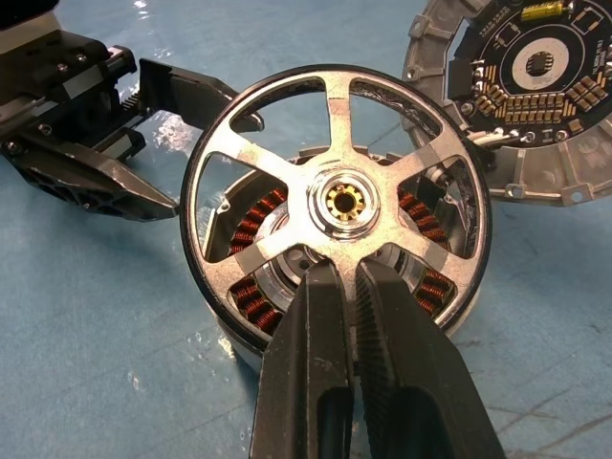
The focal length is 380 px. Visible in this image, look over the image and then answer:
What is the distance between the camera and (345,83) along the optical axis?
0.336 feet

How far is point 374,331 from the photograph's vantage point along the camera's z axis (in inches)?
2.82

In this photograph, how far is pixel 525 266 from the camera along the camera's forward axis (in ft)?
0.505

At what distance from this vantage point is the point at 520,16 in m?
0.123

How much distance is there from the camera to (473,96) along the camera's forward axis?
0.135 metres

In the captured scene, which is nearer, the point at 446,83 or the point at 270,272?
the point at 270,272

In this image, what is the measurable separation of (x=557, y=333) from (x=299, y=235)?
10.8 cm

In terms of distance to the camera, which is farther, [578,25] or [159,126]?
[159,126]

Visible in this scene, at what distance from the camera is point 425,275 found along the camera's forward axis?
0.104 m

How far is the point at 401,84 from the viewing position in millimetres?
107

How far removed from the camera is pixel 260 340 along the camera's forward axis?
0.314ft

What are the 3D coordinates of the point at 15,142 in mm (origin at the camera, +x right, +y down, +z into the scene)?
(-121, -38, 160)

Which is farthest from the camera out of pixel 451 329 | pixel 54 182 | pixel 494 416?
pixel 54 182

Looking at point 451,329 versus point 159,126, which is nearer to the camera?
point 451,329

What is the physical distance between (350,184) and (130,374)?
111mm

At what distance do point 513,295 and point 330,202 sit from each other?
0.096m

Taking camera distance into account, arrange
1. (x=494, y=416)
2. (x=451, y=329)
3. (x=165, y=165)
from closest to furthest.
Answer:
1. (x=451, y=329)
2. (x=494, y=416)
3. (x=165, y=165)

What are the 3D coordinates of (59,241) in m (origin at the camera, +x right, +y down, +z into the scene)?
(-0.120, 0.005, 0.188)

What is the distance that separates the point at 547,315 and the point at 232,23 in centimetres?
32.5

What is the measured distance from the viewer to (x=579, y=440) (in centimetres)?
11.6

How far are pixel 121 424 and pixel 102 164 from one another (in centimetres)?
10.4

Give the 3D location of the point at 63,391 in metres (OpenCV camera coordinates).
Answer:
(-0.089, 0.060, 0.141)

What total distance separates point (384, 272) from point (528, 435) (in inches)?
3.23
